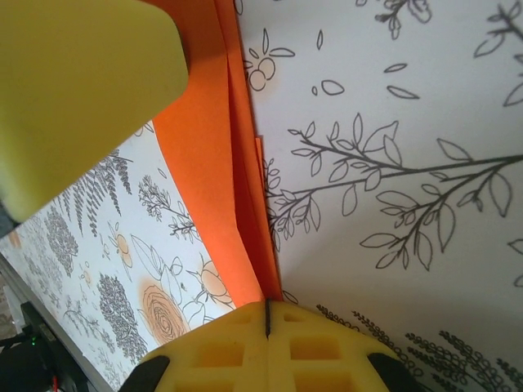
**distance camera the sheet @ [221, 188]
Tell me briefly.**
Estimated at 91 mm.

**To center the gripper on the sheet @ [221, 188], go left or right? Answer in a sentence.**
I'm going with left.

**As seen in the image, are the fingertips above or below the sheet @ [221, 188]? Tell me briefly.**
The fingertips appear below the sheet @ [221, 188] in the image.

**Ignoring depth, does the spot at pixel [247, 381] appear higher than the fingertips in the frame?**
No.

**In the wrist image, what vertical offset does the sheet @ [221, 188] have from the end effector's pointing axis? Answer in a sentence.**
Move 35 mm up.

